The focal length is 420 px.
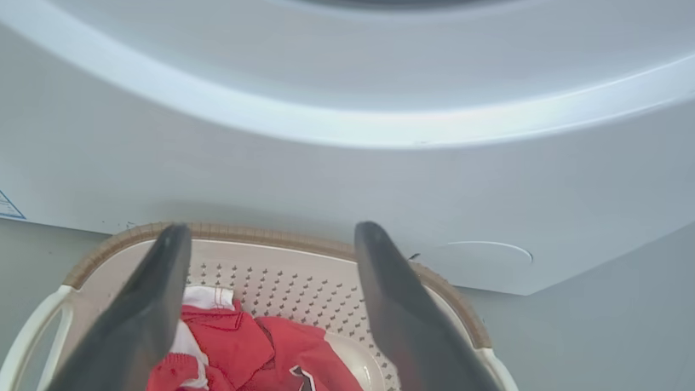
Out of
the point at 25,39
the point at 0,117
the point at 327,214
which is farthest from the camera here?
the point at 327,214

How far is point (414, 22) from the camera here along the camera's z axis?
0.696 ft

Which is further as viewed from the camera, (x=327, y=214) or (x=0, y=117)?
(x=327, y=214)

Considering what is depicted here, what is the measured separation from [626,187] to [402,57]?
0.576 feet

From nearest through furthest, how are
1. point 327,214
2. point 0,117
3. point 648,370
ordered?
point 0,117
point 327,214
point 648,370

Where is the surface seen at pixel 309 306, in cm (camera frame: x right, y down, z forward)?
(-3.4, 10.0, 37.1)

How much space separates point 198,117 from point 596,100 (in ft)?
0.712

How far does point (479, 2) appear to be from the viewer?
20.4 centimetres

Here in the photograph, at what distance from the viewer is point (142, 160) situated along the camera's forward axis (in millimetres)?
273

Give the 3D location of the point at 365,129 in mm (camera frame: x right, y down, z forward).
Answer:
(10, -40, 257)

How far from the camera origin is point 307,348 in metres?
0.363

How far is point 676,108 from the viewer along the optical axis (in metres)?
0.229

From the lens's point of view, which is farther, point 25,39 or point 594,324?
point 594,324

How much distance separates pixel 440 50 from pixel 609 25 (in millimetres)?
76

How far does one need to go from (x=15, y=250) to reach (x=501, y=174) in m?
0.447

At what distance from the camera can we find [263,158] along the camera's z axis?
26.9 centimetres

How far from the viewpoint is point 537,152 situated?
0.260 m

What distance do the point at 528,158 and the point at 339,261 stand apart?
0.145 metres

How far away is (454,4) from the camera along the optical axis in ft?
0.669

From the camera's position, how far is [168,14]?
0.666ft

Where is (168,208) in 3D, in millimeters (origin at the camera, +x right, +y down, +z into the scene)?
(-149, 10, 329)

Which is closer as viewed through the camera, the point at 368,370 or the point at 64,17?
the point at 64,17

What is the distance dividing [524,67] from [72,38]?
237 mm
